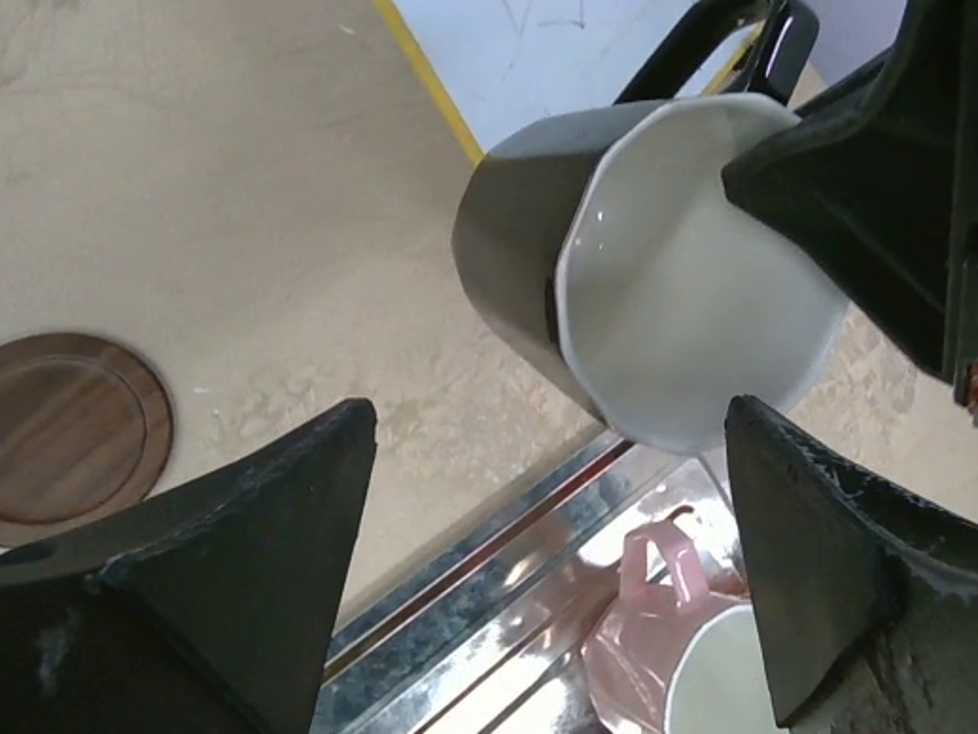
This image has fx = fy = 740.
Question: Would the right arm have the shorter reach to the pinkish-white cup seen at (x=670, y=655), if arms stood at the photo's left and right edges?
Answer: yes

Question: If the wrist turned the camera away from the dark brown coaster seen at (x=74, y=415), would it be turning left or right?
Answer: right

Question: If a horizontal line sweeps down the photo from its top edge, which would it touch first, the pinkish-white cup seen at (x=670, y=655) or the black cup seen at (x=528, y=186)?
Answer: the black cup

